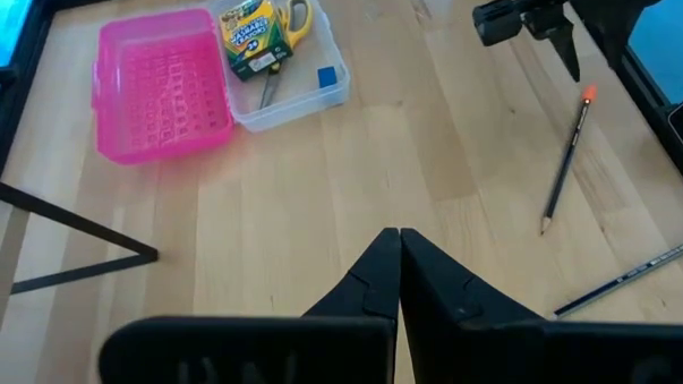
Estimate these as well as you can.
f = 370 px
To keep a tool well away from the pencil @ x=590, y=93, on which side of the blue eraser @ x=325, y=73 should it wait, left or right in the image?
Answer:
Left
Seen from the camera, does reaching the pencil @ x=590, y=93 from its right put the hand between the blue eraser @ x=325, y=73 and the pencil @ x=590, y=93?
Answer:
No
